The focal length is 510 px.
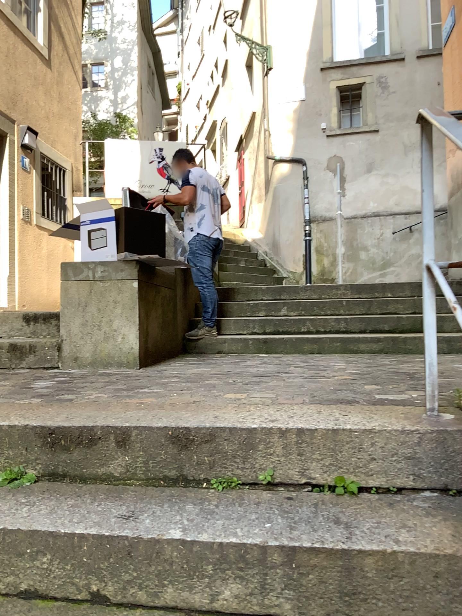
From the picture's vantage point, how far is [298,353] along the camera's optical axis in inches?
152

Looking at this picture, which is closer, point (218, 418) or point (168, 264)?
point (218, 418)

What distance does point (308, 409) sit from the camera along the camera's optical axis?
160cm

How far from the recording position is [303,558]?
112 cm

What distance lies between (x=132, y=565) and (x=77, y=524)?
17 centimetres

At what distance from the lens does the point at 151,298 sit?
10.7ft

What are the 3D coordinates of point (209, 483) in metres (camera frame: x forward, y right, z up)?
(1.47, -0.06, -0.51)

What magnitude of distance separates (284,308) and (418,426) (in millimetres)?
3415

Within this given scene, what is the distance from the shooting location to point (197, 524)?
3.95 feet

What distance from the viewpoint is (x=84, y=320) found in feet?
10.3

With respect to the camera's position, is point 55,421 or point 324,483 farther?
point 55,421

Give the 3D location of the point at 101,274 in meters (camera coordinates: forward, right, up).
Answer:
(3.13, -0.80, 0.19)

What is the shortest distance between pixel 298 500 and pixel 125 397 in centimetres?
86

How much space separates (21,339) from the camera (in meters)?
3.24

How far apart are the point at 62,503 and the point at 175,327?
2.71 m

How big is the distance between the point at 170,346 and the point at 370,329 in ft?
5.40

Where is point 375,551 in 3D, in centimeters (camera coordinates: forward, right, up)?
(108, 30, -52)

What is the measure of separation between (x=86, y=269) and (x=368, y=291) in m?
2.79

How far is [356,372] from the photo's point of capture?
2.53 metres

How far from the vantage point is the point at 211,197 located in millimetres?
4449

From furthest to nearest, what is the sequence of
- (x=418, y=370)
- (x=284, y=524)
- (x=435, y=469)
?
(x=418, y=370) > (x=435, y=469) > (x=284, y=524)

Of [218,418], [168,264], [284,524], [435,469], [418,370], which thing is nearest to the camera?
[284,524]

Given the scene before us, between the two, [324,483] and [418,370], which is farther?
[418,370]
